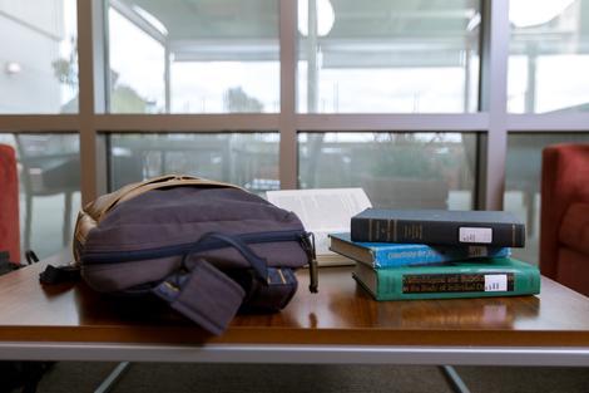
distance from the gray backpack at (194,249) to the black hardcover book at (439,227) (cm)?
Around 34.0 cm
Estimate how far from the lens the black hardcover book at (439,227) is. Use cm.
Around 83.6 cm
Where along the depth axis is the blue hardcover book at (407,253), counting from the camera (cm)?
Around 82.9 cm
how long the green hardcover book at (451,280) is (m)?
Around 0.248 m
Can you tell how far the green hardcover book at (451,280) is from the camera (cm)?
Around 81.7 cm
